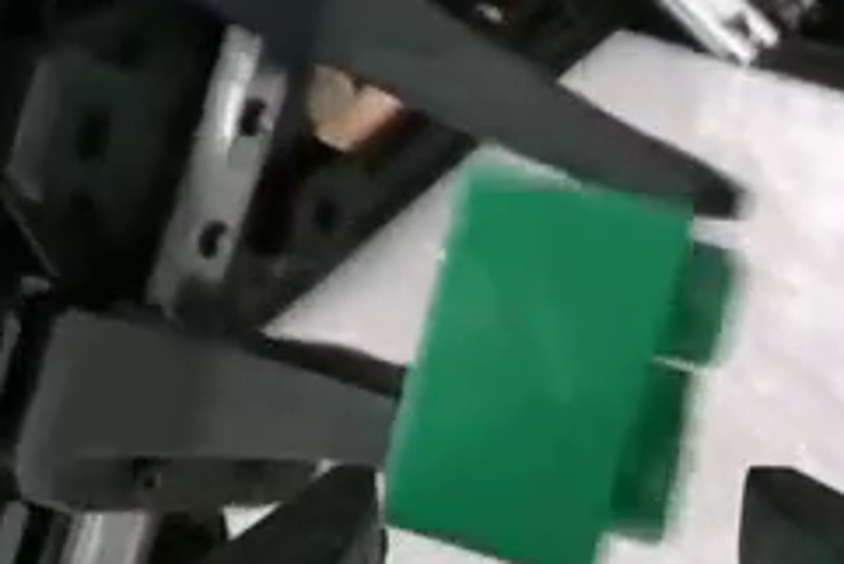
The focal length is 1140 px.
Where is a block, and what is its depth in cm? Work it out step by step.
Position in the image: (541, 373)
Edge pixels: (508, 558), (608, 190)
Apparent size = √((608 − 508)² + (558 − 190)²) = 381 px
Actual size ≈ 3.3 cm
Distance = focal length × actual size ÷ apparent size = 1140 × 3.3 ÷ 381 = 9.9 cm
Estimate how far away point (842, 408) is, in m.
0.316
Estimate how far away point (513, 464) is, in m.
0.099
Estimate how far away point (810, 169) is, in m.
0.399
